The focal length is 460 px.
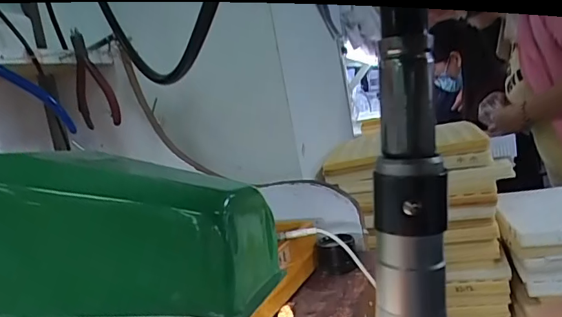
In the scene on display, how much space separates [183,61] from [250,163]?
0.416 meters

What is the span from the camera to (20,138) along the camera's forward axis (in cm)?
58.1

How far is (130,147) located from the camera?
608 millimetres

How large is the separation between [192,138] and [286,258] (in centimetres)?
36.0

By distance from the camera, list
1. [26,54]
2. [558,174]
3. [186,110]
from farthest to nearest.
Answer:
[558,174]
[186,110]
[26,54]

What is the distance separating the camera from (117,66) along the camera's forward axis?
572 millimetres

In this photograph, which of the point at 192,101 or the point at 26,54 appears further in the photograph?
the point at 192,101

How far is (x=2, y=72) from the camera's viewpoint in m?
0.403

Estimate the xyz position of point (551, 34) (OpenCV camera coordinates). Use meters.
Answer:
(0.556, -0.254, 0.952)

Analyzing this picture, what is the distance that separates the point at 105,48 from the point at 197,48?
0.285 metres

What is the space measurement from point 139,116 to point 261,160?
260 millimetres

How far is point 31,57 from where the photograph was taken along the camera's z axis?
469mm

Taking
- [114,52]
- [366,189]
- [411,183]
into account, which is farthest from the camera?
[366,189]

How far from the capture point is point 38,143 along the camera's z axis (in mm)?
585

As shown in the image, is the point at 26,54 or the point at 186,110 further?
the point at 186,110

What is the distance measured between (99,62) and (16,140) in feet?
0.499

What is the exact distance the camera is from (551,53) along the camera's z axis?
96.7 centimetres

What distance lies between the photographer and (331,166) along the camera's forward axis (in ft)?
2.370

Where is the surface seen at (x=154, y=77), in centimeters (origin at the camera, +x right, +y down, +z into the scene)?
(-12.4, -7.9, 45.4)

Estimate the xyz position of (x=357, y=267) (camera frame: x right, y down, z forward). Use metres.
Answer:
(0.076, 0.107, 0.458)

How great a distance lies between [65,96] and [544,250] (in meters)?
0.671

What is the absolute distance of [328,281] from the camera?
453 mm

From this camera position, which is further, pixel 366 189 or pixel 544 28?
pixel 544 28
